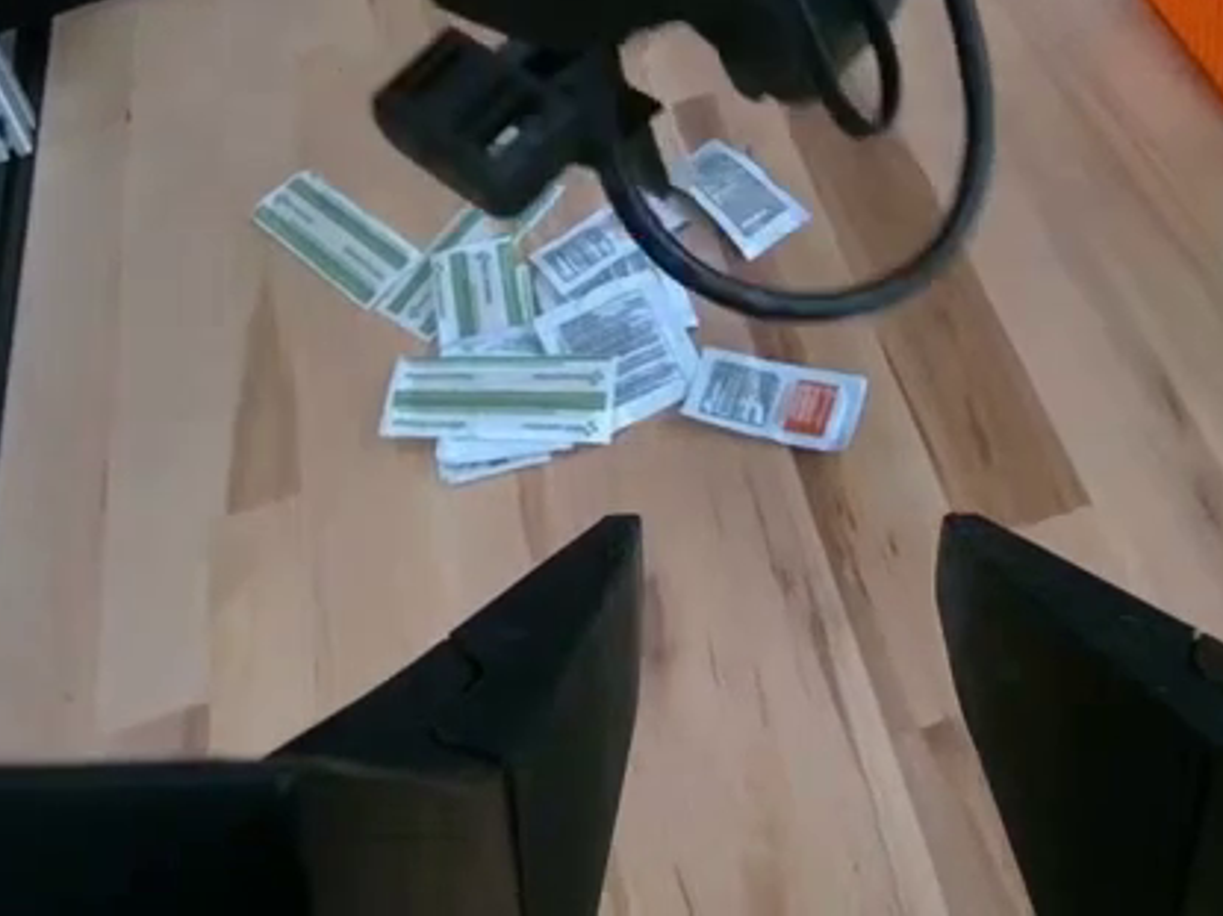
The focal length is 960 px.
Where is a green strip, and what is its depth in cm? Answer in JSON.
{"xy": [299, 189], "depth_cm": 43.8}
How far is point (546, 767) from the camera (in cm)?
6.6
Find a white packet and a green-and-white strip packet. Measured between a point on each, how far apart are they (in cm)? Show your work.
White packet: at (764, 399), depth ~ 34.8 cm
Green-and-white strip packet: at (490, 399), depth ~ 36.2 cm
Difference across the image ~ 10.3 cm
Depth difference = 36.2 - 34.8 = 1.4 cm
Total distance = sqrt(difference across the image**2 + depth difference**2) = sqrt(10.3**2 + 1.4**2) = 10.4 cm
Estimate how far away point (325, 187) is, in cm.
43.6
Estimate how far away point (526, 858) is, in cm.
6.2
